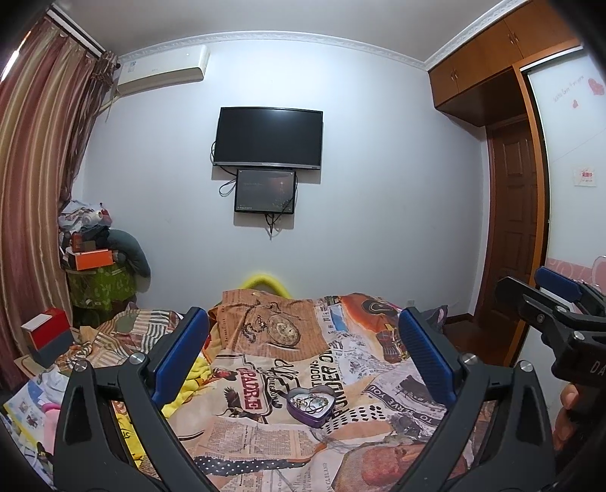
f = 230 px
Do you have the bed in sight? Yes
